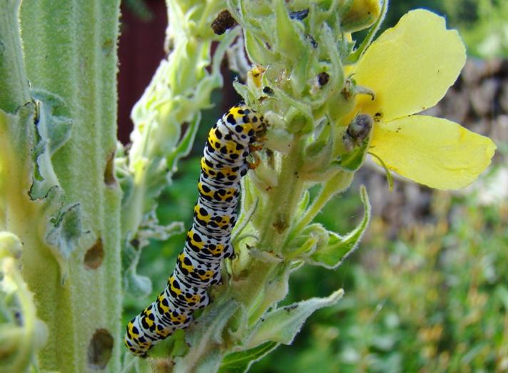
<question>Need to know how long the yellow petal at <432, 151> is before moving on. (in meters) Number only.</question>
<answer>0.019</answer>
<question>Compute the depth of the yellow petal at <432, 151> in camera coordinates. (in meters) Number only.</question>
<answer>0.163</answer>
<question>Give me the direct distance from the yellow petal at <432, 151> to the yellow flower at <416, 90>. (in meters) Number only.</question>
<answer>0.010</answer>
